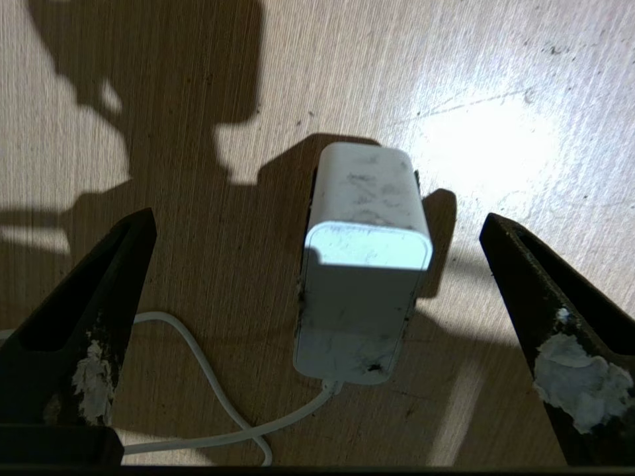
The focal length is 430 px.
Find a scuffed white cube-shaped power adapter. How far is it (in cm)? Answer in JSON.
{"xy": [369, 245], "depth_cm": 9.8}
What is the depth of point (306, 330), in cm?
11.5
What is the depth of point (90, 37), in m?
0.15
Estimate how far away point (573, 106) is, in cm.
13.9
